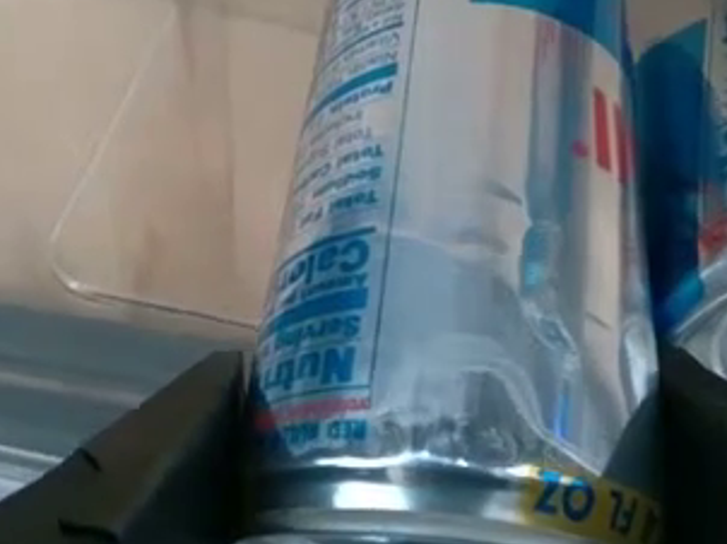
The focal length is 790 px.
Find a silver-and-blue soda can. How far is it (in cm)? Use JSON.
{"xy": [453, 374], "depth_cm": 7.7}
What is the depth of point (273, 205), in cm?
26.5
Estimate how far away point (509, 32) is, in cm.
9.9
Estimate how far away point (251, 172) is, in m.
0.257
